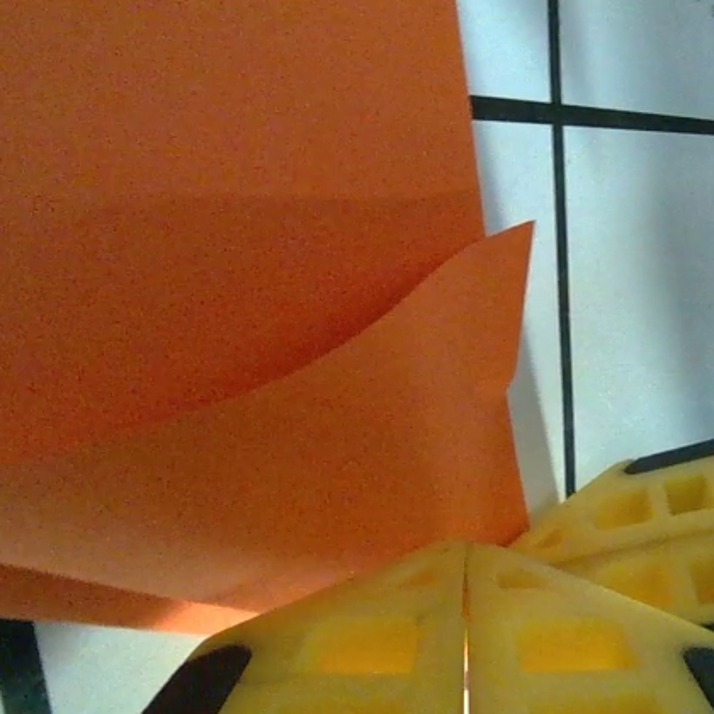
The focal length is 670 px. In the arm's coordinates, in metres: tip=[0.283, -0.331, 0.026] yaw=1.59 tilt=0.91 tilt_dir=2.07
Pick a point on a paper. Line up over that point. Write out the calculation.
Paper: pixel (201, 260)
Where the gripper would land: (400, 552)
Error right in the image: about -0.029 m
Error up in the image: about 0.044 m
Image right, in the arm's axes = (cos(yaw), sin(yaw)) = (cos(1.59), sin(1.59)) = (-0.019, 1.000)
Image up, in the arm's axes = (-sin(yaw), cos(yaw)) = (-1.000, -0.019)
Move = error right * image right + error up * image up = -0.029 * (-0.019, 1.000) + 0.044 * (-1.000, -0.019) = (-0.043, -0.030) m
Goal = tip + move = (0.283, -0.331) + (-0.043, -0.030) = (0.240, -0.361) m
Distance to move = sqrt((-0.043)^2 + (-0.030)^2) = 0.052 m
Lined up to begin with (within 0.02 m)? 0.052 >= 0.02, so no
